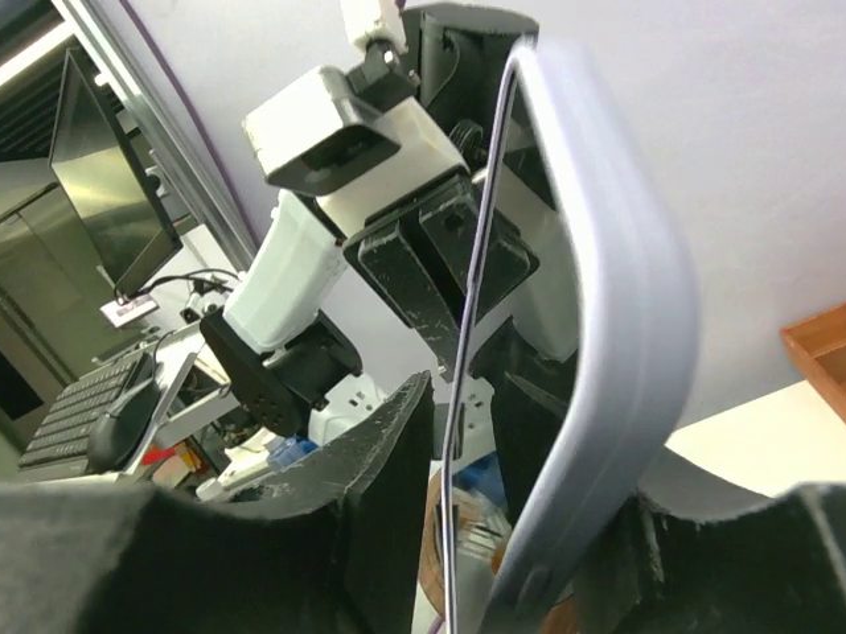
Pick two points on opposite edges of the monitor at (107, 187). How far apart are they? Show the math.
True size ≈ 21.0 cm
Edges: (59, 95), (153, 274)
Apparent size = sqrt((153 - 59)^2 + (274 - 95)^2) = 202 px
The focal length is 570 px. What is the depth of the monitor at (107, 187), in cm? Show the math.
Distance from the camera = focal length * true size / apparent size = 570 * 21.0 / 202 = 59.3 cm
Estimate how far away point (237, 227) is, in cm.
72.1
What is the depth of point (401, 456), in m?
0.094
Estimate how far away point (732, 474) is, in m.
0.610
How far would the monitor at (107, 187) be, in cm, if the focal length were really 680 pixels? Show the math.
Distance from the camera = focal length * true size / apparent size = 680 * 21.0 / 202 = 70.7 cm
